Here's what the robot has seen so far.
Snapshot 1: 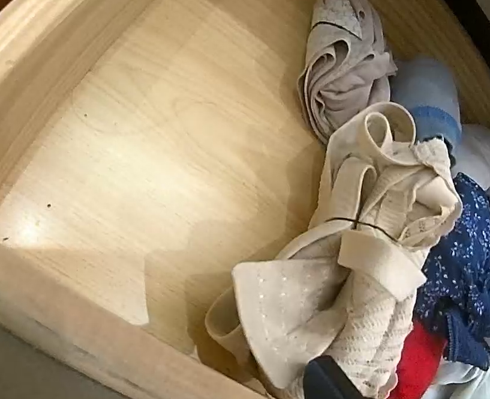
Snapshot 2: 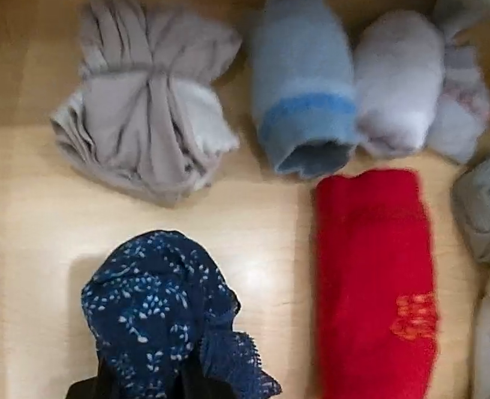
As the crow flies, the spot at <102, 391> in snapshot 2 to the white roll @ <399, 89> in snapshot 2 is twenty centimetres.
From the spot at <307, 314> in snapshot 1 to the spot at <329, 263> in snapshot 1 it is two centimetres.
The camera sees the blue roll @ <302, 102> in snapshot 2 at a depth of sixteen centimetres.
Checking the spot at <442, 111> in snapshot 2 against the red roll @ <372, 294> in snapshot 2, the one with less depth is the red roll @ <372, 294> in snapshot 2.
